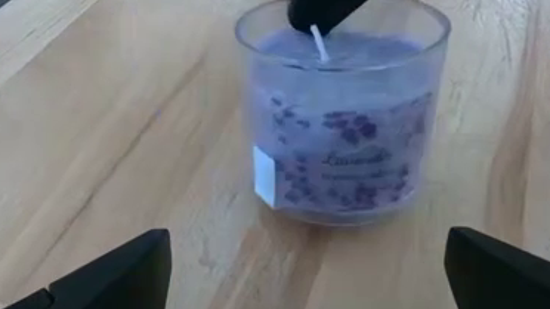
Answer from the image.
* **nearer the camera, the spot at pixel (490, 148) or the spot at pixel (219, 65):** the spot at pixel (490, 148)
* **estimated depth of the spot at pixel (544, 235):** 5 inches
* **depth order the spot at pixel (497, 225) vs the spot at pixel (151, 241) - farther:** the spot at pixel (497, 225)
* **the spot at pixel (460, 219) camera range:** 5 inches
